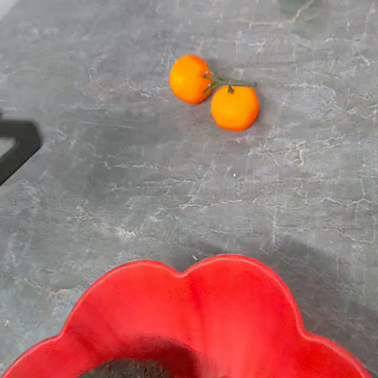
**Work out how far the fruit bowl at (x=225, y=278) is from the camera's viewpoint. (in centimeters)**
Roughly 26.5 cm.

**I'd like the distance from the camera to the spot at pixel (x=16, y=107). (in centimeters)**
Roughly 53.7 cm.

**Which is farther away in this picture, the spot at pixel (x=150, y=143) or the spot at pixel (x=346, y=263)?**
The spot at pixel (x=150, y=143).

